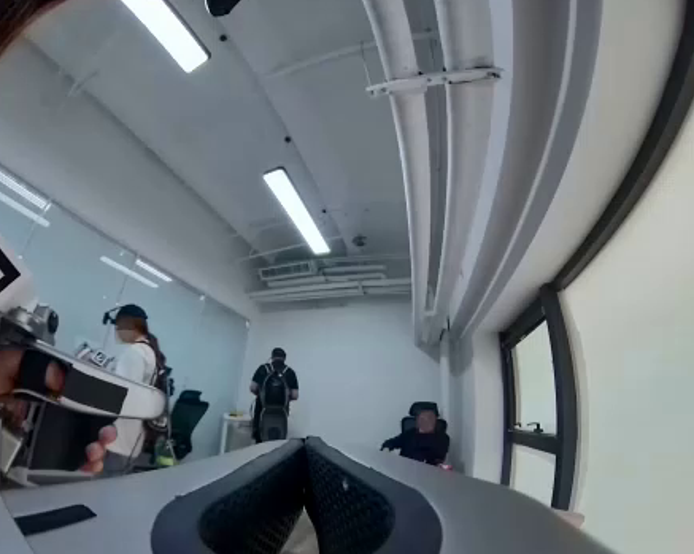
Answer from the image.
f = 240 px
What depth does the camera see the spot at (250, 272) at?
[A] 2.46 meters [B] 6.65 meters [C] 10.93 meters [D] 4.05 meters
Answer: [D]
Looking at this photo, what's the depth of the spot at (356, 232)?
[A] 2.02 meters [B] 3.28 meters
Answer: [B]
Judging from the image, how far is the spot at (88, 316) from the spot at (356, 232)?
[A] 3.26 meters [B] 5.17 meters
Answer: [A]
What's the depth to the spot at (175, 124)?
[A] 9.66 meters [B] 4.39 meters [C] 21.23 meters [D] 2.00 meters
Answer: [D]
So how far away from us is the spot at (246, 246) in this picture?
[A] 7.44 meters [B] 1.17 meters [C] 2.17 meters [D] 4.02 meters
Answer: [D]
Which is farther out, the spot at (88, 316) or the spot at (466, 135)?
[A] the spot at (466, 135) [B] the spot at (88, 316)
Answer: [B]
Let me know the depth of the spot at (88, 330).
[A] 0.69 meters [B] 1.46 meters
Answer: [B]
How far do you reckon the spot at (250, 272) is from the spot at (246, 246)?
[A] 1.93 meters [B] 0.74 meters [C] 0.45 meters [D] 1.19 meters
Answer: [C]
